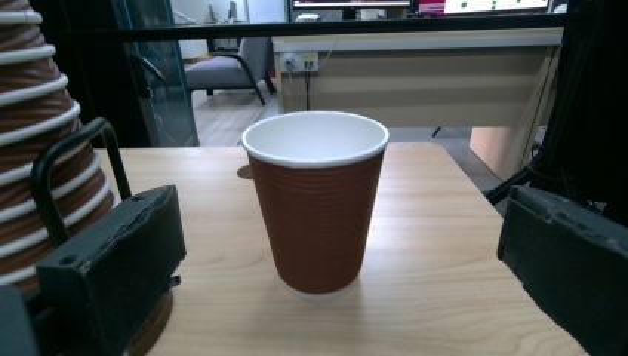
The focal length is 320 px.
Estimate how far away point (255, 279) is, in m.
0.24
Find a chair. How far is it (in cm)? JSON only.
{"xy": [230, 71], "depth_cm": 305.0}
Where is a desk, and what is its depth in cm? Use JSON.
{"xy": [415, 76], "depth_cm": 144.6}
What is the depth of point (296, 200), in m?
0.17
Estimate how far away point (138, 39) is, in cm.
101.2
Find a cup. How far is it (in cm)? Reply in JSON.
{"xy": [319, 200], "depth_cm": 17.0}
